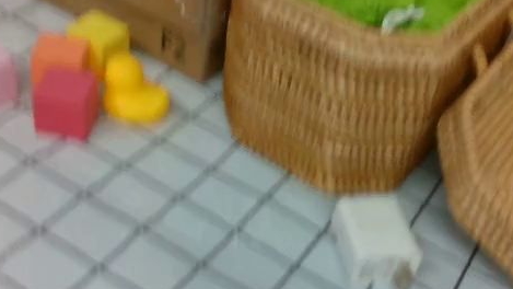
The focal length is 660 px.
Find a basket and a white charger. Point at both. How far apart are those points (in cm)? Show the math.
Basket: at (338, 100), depth ≈ 44.7 cm
White charger: at (379, 250), depth ≈ 42.5 cm
Offset across the image ≈ 10.2 cm
Depth offset = 44.7 - 42.5 = 2.2 cm
Distance = √(offset across the image² + depth offset²) = √(10.2² + 2.2²) = 10.4 cm
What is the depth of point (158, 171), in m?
0.48
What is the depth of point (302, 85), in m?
0.46
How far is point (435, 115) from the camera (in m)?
0.47
